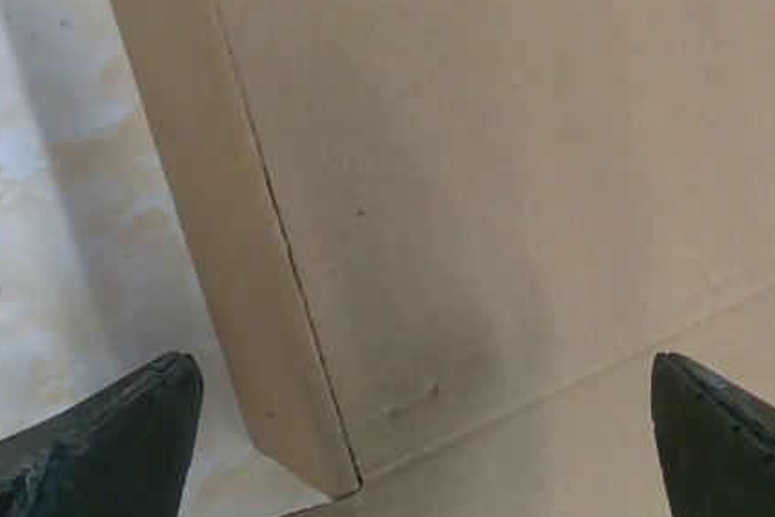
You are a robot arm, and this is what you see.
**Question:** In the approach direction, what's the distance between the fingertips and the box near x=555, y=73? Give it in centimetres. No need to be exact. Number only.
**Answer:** 7

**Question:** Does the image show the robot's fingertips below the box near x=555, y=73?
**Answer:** yes

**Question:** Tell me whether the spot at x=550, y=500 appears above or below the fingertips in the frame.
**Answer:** below

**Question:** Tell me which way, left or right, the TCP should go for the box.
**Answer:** right

